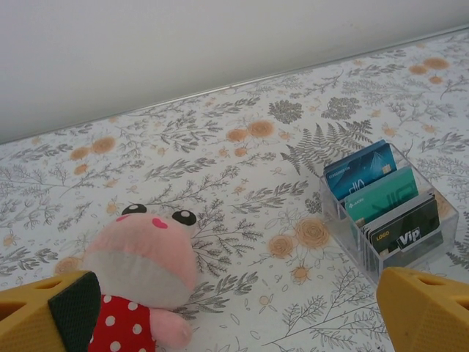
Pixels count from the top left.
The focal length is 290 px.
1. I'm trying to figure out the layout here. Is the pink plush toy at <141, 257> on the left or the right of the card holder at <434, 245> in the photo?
left
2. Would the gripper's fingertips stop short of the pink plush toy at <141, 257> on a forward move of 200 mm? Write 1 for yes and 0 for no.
0
